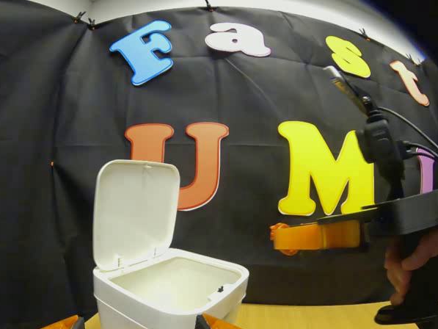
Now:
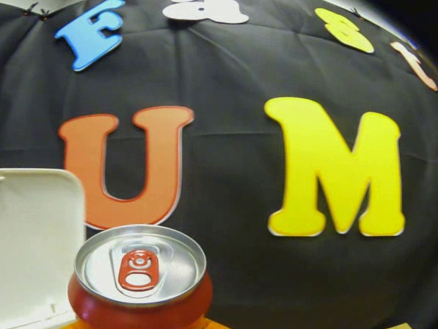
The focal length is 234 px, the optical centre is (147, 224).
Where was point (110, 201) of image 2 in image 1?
hidden
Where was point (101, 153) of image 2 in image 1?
[161, 153]
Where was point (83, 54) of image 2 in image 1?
[140, 71]
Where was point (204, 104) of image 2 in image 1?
[236, 122]
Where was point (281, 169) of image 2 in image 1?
[286, 170]
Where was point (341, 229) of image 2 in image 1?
[327, 212]
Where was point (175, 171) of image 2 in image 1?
[215, 169]
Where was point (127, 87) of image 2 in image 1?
[177, 102]
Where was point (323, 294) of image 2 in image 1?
[316, 258]
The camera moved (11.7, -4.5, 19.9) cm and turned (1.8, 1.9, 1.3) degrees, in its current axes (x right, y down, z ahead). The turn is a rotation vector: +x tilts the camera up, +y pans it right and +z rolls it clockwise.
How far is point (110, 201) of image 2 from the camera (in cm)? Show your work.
Same point in image 1: hidden, so can't triangulate
Depth: about 50.9 cm
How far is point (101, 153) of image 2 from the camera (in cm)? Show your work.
Same point in image 1: (161, 153)
Lens distortion: too large to triangulate
Depth: about 50.2 cm
